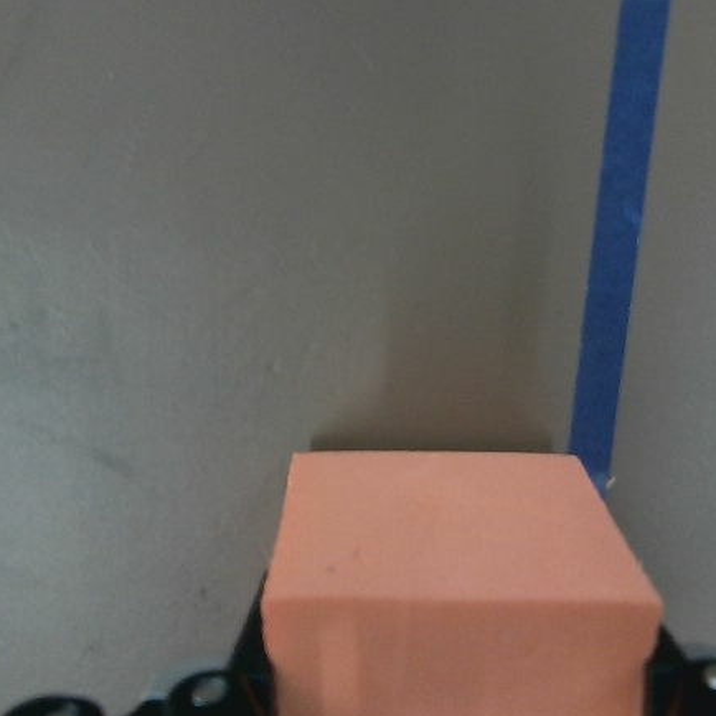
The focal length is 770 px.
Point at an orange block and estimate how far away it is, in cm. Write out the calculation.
Location: (447, 586)
Opposite edges: (266, 587), (652, 587)
Apparent size = 652 − 266 = 386 px
Actual size ≈ 5.9 cm
Distance from the camera = focal length × actual size / apparent size = 770 × 5.9 / 386 = 11.8 cm
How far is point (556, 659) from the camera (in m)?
0.12
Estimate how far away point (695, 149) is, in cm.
15.7
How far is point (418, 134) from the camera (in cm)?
15.7
